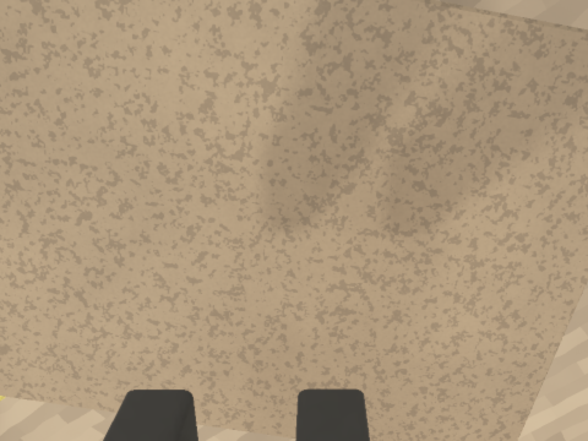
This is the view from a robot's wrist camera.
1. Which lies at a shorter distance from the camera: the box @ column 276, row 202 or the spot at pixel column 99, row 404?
the box @ column 276, row 202
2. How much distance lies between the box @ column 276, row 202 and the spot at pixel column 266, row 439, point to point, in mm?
199 millimeters
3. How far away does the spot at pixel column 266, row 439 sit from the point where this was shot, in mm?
262 millimeters
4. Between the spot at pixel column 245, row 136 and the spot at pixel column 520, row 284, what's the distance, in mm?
70 millimeters
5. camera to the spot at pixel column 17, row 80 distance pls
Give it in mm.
99 millimeters
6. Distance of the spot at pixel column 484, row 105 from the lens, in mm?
94 millimeters
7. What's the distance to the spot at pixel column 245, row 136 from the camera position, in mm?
100 millimeters
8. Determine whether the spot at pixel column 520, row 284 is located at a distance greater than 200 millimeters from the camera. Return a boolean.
false
